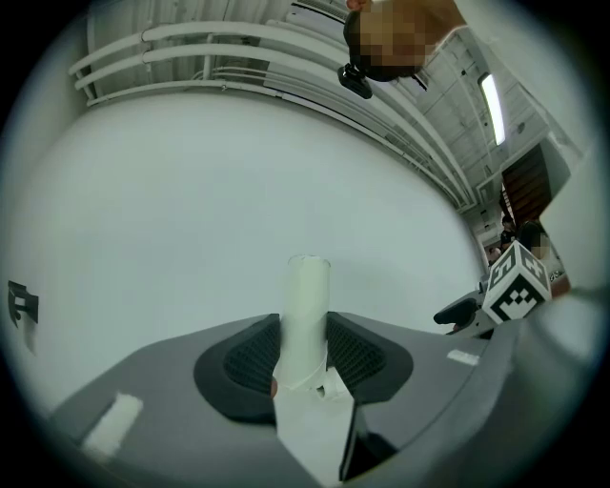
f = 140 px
Okay, the spot at (405, 151) versus the spot at (239, 270): which one's closer to the camera?
the spot at (239, 270)
Does the tube @ (305, 315) sit beyond the 200 millimeters mark from the camera? Answer 'skip' if you can't see it.
no
how far away is the spot at (423, 158) from the camera in this shot
1334 millimeters
